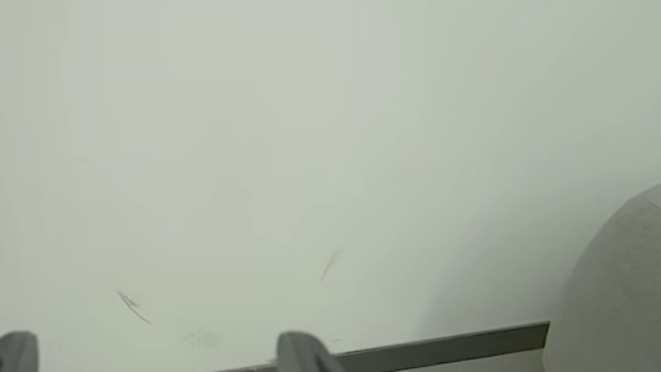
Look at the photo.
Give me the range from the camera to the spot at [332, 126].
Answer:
78.2 centimetres.
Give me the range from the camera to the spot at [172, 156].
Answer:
72.6 centimetres.
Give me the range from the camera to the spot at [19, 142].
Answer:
65.7 centimetres.
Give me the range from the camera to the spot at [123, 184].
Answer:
71.5 centimetres.
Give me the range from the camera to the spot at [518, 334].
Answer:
100.0 centimetres.
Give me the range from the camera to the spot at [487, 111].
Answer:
84.1 centimetres.
